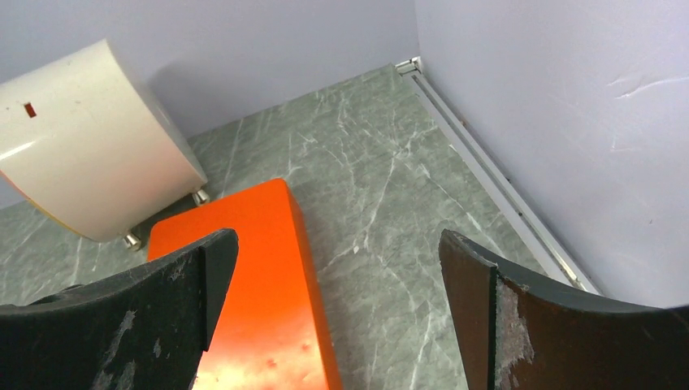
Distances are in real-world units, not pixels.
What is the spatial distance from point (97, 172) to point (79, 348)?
0.429 metres

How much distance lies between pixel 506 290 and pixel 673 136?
0.276 m

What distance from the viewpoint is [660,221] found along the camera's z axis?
30.0cm

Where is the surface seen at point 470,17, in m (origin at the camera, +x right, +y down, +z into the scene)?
(0.163, -0.241, 0.479)

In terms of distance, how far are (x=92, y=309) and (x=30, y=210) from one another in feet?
2.771

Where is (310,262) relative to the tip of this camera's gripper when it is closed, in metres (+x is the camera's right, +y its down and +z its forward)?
(-0.045, 0.068, 0.294)

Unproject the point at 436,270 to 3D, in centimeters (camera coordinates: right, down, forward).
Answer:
(10.4, 9.4, 42.9)

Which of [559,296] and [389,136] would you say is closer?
[559,296]

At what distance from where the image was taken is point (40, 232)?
2.088 feet

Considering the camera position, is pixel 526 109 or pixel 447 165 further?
pixel 447 165

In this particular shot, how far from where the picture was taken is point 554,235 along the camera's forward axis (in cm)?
46.4

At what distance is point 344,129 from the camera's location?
0.626 metres

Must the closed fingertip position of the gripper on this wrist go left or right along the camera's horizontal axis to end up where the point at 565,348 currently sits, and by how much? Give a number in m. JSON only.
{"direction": "right", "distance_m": 0.044}

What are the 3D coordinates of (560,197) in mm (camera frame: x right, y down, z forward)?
(256, 5, 428)

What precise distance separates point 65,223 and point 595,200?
61.0 cm

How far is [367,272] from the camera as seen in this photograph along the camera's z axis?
17.61 inches

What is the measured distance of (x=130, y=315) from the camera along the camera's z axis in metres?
0.079

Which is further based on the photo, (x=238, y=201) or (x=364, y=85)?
(x=364, y=85)

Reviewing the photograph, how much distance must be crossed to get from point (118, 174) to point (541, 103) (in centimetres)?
50.5

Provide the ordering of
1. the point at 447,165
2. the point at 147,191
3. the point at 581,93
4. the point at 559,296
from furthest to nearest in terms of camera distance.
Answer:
the point at 447,165, the point at 147,191, the point at 581,93, the point at 559,296

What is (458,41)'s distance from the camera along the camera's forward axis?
53.8cm

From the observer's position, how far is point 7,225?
0.671 m

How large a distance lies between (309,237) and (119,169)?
0.826ft

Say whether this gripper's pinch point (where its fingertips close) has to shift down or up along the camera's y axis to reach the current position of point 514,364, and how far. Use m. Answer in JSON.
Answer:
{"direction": "down", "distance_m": 0.021}

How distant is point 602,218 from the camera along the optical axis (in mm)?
369

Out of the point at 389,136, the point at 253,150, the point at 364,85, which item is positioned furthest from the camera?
the point at 364,85

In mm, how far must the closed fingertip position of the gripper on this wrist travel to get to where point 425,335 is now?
287
